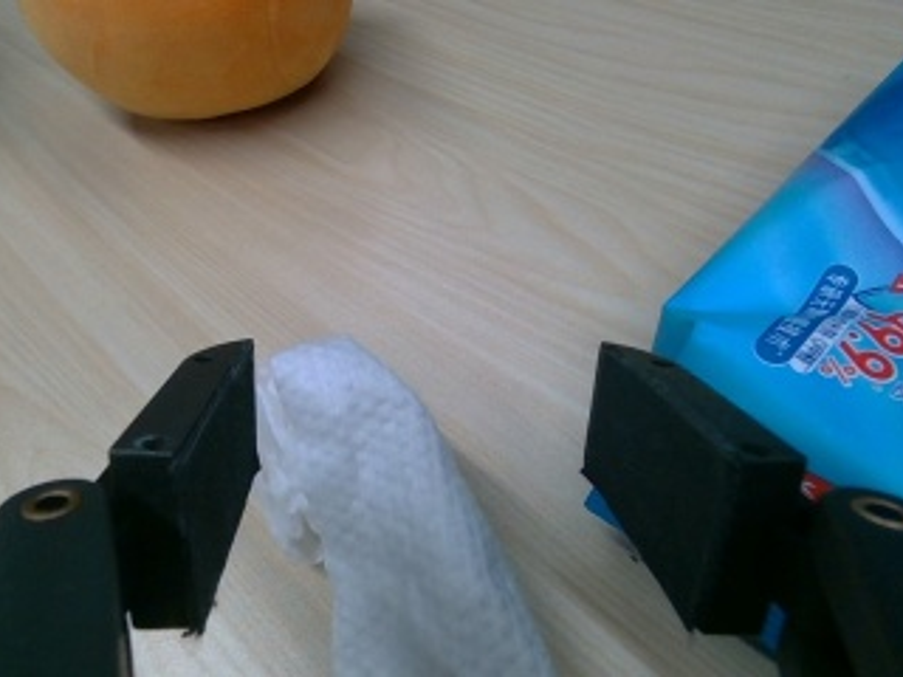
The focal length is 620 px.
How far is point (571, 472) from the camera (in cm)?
16.3
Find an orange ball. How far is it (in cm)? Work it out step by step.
Pixel: (187, 60)
Endpoints: (55, 59), (328, 59)
Size in pixels = 328 - 55 = 273 px
Actual size: about 11.5 cm
Distance = focal length * actual size / size in pixels = 620 * 11.5 / 273 = 26.1 cm
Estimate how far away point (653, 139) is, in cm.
24.0
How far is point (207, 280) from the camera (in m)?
0.227
